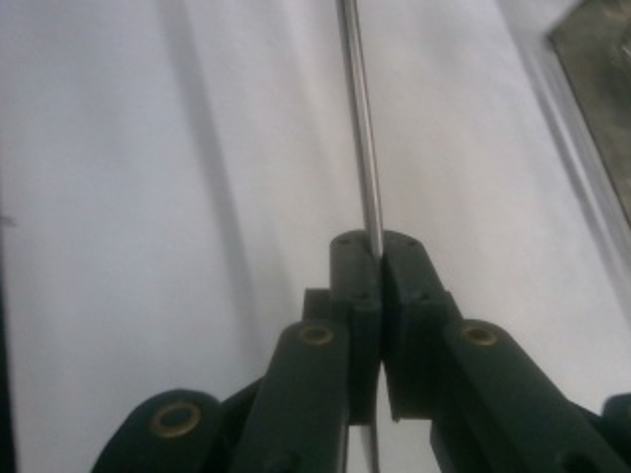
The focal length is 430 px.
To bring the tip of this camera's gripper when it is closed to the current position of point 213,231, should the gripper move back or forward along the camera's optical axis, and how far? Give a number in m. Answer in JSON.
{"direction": "forward", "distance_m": 0.024}

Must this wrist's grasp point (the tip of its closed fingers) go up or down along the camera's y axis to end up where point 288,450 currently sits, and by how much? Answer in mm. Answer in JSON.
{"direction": "down", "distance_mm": 17}

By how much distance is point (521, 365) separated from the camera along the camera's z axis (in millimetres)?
60

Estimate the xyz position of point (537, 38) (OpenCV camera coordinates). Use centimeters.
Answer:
(12.0, -10.7, 22.5)

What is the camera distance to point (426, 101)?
184mm

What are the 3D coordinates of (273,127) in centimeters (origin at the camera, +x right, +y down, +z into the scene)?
(-1.5, -3.9, 15.5)

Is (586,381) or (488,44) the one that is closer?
(586,381)

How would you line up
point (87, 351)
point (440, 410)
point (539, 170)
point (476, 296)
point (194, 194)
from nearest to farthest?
point (440, 410)
point (87, 351)
point (194, 194)
point (476, 296)
point (539, 170)

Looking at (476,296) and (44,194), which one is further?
(476,296)

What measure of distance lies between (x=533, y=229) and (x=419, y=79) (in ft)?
0.270

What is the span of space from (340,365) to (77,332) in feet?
0.281

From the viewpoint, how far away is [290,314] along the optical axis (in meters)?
0.136

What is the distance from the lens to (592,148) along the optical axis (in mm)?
212

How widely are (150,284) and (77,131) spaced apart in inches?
2.06

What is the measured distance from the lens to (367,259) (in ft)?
0.299

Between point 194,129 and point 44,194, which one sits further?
point 194,129

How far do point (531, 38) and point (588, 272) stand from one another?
129 millimetres

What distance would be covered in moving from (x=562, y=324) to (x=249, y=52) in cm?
16.5

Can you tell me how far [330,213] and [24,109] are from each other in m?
0.098

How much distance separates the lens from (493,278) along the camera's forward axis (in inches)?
6.55

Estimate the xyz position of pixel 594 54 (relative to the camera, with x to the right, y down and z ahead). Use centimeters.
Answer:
(13.7, -8.9, 20.2)

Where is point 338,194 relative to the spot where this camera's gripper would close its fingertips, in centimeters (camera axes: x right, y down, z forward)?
(-0.6, -2.2, 4.3)

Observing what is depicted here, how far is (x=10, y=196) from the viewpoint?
12.1 centimetres

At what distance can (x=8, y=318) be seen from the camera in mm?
112

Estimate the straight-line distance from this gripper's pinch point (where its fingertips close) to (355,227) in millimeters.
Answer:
43

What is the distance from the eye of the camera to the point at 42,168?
0.125 m

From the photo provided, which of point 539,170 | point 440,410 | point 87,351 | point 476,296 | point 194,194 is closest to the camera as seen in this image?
point 440,410
